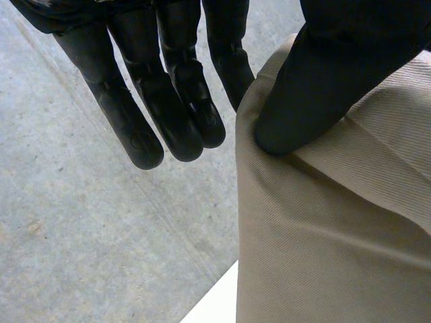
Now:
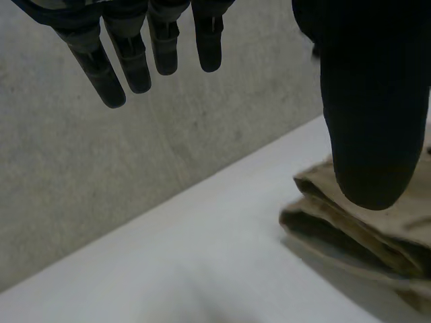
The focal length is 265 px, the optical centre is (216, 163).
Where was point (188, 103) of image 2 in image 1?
[200, 200]
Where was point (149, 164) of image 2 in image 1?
[177, 268]
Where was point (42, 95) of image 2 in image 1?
[71, 234]
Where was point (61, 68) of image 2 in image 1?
[84, 205]
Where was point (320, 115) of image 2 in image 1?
hidden
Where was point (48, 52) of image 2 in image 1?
[71, 195]
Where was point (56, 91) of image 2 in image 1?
[83, 227]
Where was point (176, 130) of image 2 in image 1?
[194, 228]
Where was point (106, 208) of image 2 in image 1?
out of view
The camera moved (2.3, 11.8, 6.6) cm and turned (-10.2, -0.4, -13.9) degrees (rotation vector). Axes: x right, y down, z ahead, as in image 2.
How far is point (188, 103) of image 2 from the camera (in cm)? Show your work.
Match in image 1: (200, 200)
Lens distortion: small
Without the rotation = (200, 200) rotated by (10.2, 0.4, 13.9) degrees = (199, 148)
Disparity in y = 148 - 103 = 45 px
Pixels from centre = 148 - 163 = -15 px
Depth = (focal length * move down - pixels from centre * move ahead) / disparity = (265 * 11.8 - (-15) * 6.6) / 45 = (3127 - (-99)) / 45 = 3226 / 45 = 71.7 cm
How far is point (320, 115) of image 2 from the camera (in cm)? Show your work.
Match in image 1: hidden, so can't triangulate
Estimated depth: about 91.2 cm
